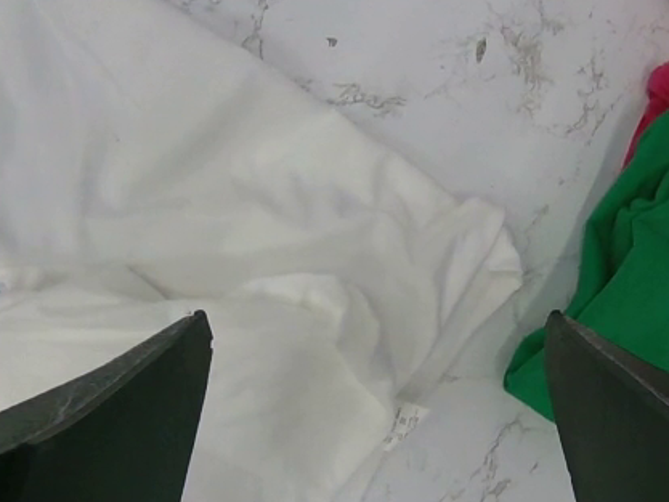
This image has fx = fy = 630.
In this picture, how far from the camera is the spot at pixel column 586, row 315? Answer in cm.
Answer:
28.1
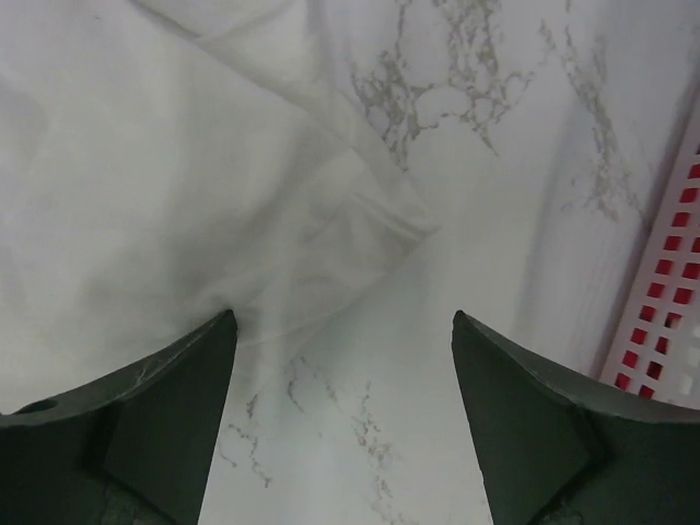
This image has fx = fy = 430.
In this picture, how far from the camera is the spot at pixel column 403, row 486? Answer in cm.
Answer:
18.7
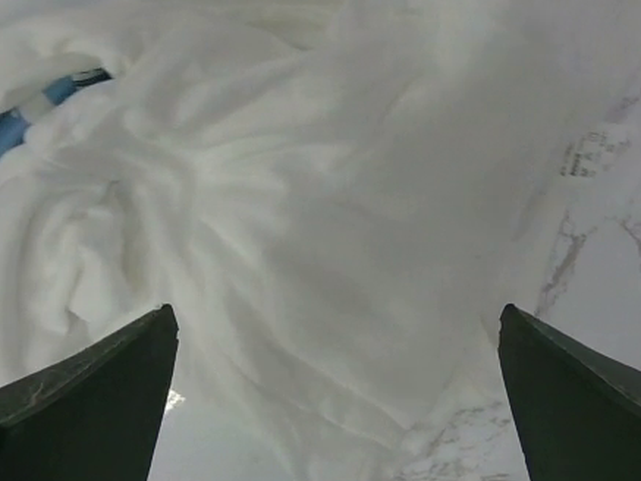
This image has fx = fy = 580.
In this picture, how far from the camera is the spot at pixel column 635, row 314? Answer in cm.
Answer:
23.0
